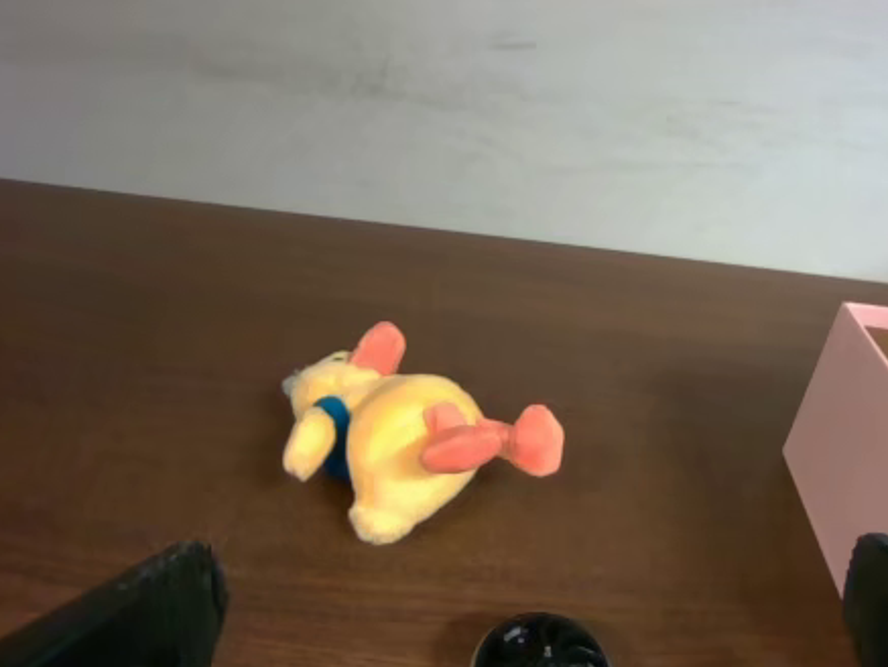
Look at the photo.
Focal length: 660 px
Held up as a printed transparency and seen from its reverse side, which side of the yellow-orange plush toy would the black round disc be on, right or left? left
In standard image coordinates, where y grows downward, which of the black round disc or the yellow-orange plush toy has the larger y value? the black round disc
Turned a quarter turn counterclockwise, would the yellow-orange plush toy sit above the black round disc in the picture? no
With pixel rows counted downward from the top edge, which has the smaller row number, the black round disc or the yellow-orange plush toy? the yellow-orange plush toy
